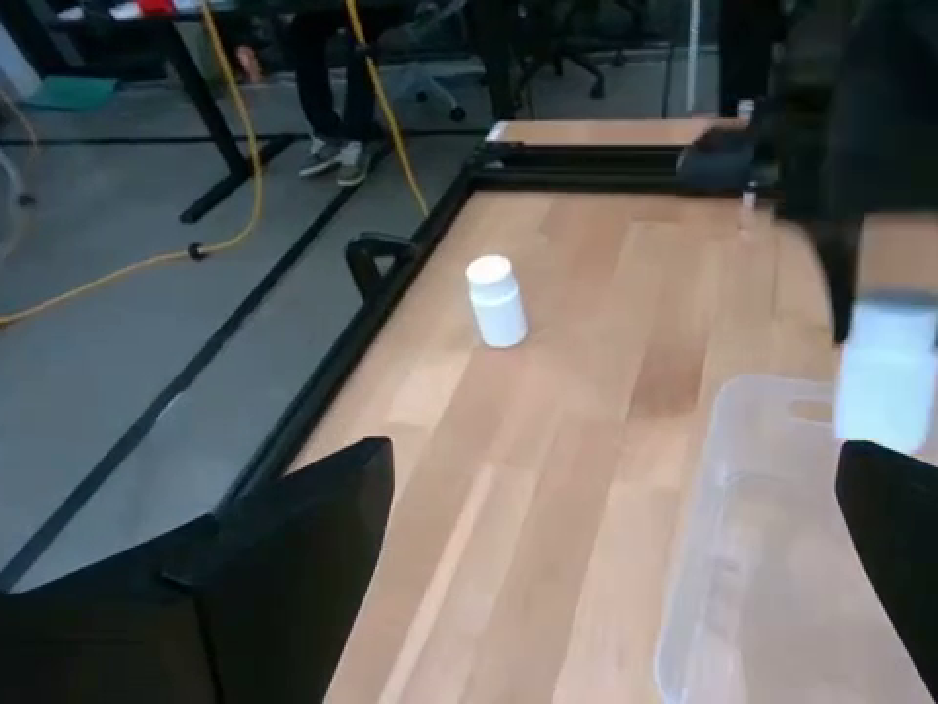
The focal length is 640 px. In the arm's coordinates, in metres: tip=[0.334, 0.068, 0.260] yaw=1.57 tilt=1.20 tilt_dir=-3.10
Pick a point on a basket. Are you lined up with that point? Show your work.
Basket: at (768, 568)
Going straight down, the gripper lands: below the image
Error right in the image ~ 0.091 m
Error up in the image ~ 0.126 m
Image right, in the arm's axes = (cos(yaw), sin(yaw)) = (cos(1.57), sin(1.57)) = (0.001, 1.000)
Image up, in the arm's axes = (-sin(yaw), cos(yaw)) = (-1.000, 0.001)
Move = error right * image right + error up * image up = 0.091 * (0.001, 1.000) + 0.126 * (-1.000, 0.001) = (-0.126, 0.091) m
New position = tip + move = (0.334, 0.068) + (-0.126, 0.091) = (0.208, 0.159) m
Length of the move = sqrt((-0.126)**2 + 0.091**2) = 0.155 m
Lined up (within 0.02 m)? 0.155 >= 0.02, so no
